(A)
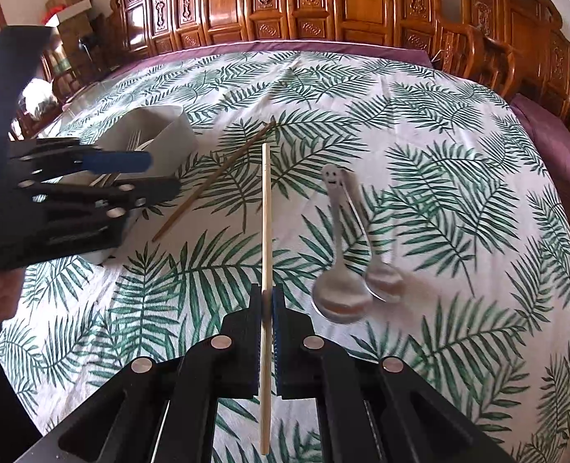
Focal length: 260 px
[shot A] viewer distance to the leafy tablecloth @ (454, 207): 21.2 cm
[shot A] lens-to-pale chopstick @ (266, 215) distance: 15.2 cm
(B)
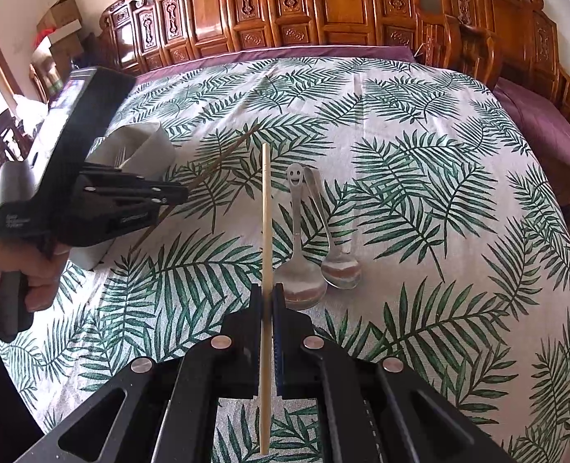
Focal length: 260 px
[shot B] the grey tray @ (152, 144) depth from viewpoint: 26.7 cm
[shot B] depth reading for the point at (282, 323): 9.1 cm
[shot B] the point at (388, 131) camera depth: 28.6 cm
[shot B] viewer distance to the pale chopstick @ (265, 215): 15.2 cm
